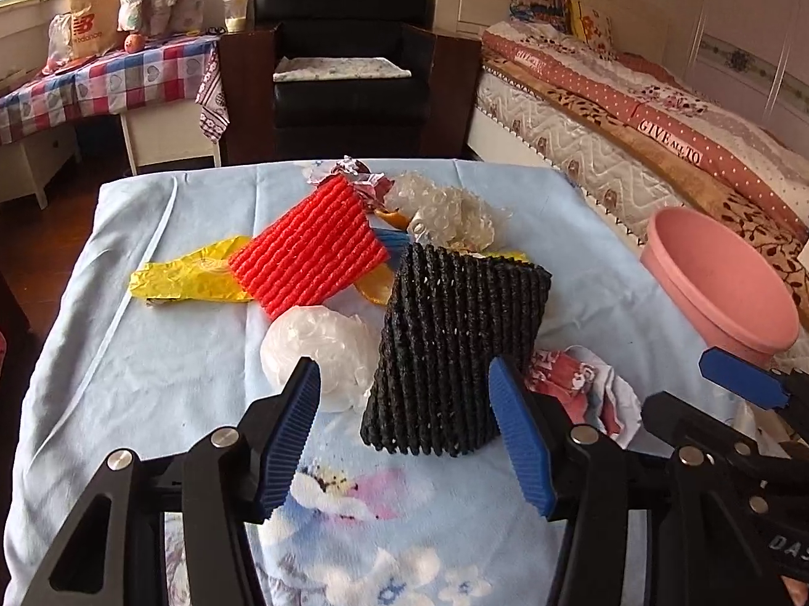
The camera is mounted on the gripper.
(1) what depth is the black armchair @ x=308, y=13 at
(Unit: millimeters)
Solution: 1352mm.
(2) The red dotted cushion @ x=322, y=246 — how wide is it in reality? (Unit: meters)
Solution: Somewhere near 0.06m.
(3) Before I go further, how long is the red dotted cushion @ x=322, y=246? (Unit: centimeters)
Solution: That's around 9cm.
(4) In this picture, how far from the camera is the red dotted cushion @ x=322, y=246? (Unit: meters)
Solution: Its depth is about 0.23m.
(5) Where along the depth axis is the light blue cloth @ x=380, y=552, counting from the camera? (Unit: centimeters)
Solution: Estimated at 14cm.
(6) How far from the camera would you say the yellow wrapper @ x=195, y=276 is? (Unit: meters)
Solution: Close to 0.23m.
